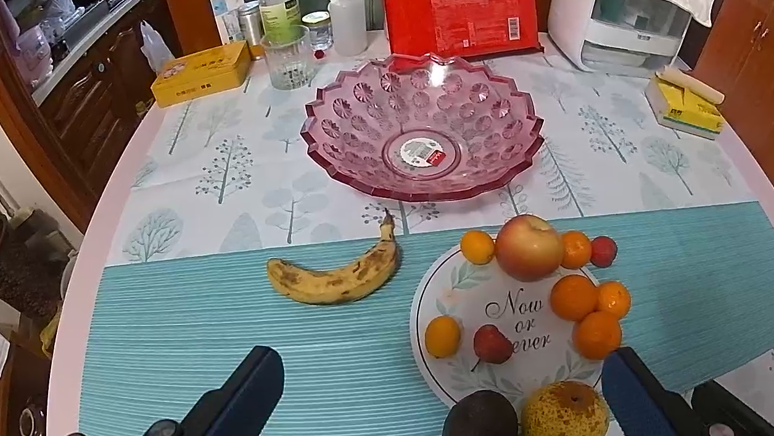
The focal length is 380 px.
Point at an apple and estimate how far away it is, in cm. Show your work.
Position in the image: (528, 247)
Opposite edges: (504, 225), (552, 272)
Apparent span = √((552 - 504)² + (272 - 225)²) = 67 px
Actual span ≈ 6.3 cm
Depth = focal length · actual span / apparent span = 380 · 6.3 / 67 = 35.7 cm
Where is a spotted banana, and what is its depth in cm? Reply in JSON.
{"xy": [335, 286], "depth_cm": 33.0}
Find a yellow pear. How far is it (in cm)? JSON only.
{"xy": [565, 420], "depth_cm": 24.7}
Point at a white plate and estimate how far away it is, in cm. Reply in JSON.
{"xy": [490, 318], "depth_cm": 35.2}
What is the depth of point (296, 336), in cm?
32.9
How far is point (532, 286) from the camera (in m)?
0.373
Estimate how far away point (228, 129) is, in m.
0.489
